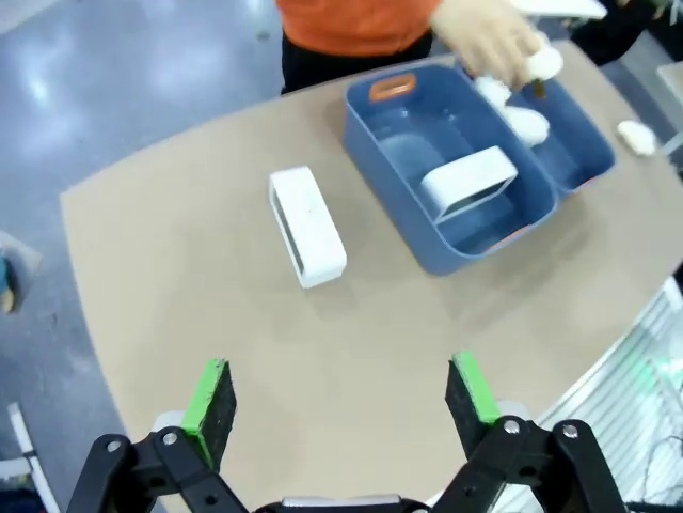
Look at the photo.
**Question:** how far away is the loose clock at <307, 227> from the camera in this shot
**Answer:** Approximately 42.1 centimetres

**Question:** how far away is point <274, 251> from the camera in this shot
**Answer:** Approximately 48.1 centimetres

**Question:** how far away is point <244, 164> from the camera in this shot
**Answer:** Approximately 51.8 centimetres

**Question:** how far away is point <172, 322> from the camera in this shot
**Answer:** Approximately 43.4 centimetres

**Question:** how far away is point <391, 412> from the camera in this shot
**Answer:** Approximately 43.3 centimetres

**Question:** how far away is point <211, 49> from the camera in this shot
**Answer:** Approximately 176.0 centimetres

